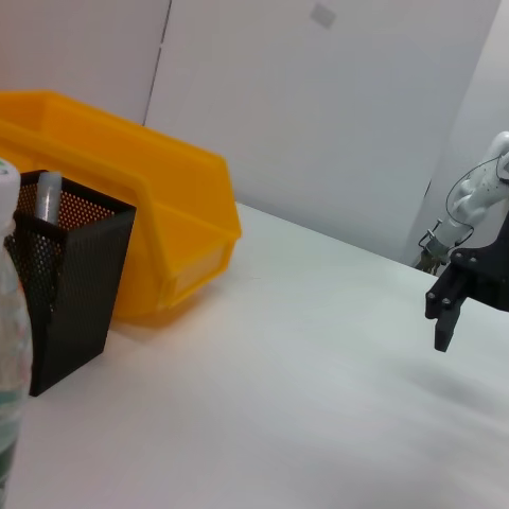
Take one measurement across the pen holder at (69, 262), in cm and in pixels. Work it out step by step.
True size ~ 13.4 cm
Edge pixels: (31, 394), (80, 185)
Apparent size = sqrt((80 - 31)**2 + (394 - 185)**2) = 215 px
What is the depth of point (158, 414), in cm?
40.6
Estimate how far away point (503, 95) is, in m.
2.462
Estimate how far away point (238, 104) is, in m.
0.879
